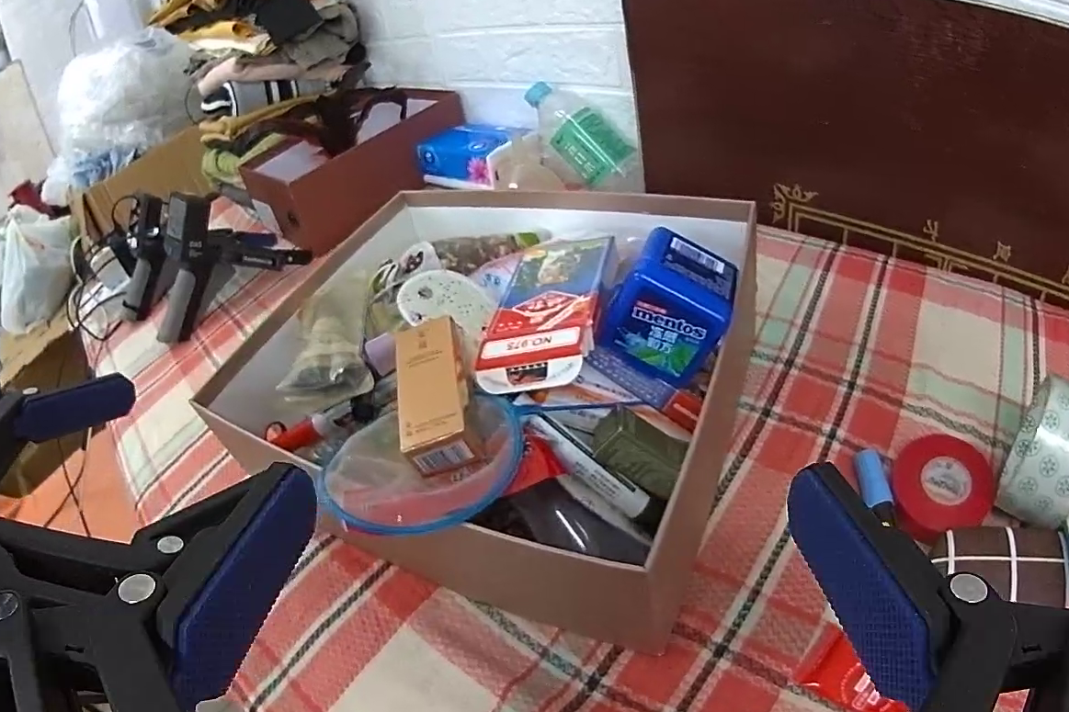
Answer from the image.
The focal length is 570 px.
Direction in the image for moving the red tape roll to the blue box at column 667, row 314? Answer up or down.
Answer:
up
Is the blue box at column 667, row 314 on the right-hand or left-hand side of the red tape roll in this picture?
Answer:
left
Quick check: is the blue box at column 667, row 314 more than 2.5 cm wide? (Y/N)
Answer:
Y
